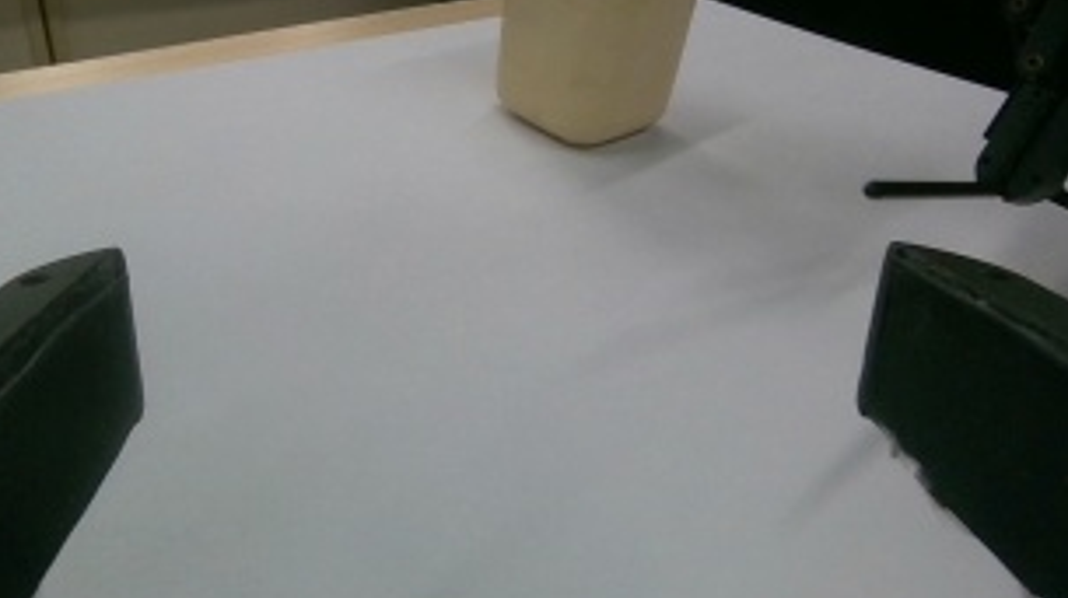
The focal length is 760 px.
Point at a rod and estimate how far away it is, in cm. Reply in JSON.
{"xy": [926, 187], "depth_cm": 40.8}
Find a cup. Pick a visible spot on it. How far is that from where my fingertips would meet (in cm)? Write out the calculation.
Where the fingertips would meet: at (489, 275), depth ~ 11.4 cm
Cup: at (593, 22), depth ~ 38.2 cm
Ahead = object depth - fingertip depth = 38.2 - 11.4 = 26.8 cm
Right of the fingertips ~ 7.5 cm
Down from the fingertips ~ -10.9 cm
Straight-line distance = sqrt(ahead**2 + right**2 + down**2) = sqrt(26.8**2 + 7.5**2 + (-10.9)**2) = 29.9 cm
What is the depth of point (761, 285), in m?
0.325
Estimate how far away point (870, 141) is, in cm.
46.0
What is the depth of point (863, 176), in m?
0.420
